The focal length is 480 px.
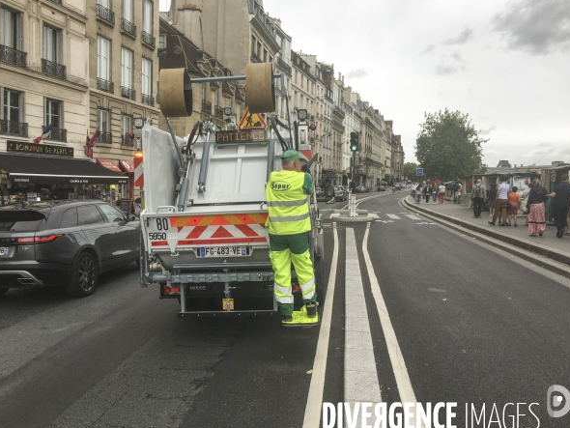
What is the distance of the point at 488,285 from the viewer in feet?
25.4

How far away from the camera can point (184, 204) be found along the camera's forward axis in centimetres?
573

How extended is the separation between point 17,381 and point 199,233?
2055 millimetres

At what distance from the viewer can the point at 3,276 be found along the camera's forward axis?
670 centimetres

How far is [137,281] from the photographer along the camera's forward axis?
335 inches

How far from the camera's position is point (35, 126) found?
63.8 feet

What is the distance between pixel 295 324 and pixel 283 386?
99 cm

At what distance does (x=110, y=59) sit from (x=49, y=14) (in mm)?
4504

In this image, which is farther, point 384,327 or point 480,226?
point 480,226

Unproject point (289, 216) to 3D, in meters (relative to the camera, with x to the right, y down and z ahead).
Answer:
(0.04, 0.03, 4.63)

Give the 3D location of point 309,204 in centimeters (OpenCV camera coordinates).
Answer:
(27, -11, 527)

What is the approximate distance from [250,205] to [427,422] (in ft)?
10.4

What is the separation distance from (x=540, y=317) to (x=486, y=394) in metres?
2.69

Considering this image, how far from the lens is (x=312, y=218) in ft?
18.0

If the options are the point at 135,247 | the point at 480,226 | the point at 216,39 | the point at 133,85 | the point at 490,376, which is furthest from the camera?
the point at 216,39

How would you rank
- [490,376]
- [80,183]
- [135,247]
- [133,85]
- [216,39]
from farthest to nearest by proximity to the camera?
1. [216,39]
2. [133,85]
3. [80,183]
4. [135,247]
5. [490,376]

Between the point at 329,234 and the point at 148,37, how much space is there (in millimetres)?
18994

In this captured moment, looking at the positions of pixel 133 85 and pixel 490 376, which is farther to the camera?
pixel 133 85

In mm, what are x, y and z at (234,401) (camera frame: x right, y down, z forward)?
(-385, 1422, 3623)

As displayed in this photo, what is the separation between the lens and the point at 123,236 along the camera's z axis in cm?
874

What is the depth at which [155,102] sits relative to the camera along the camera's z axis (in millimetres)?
28600

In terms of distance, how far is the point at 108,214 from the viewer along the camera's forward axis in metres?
8.72

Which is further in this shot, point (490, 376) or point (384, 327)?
point (384, 327)
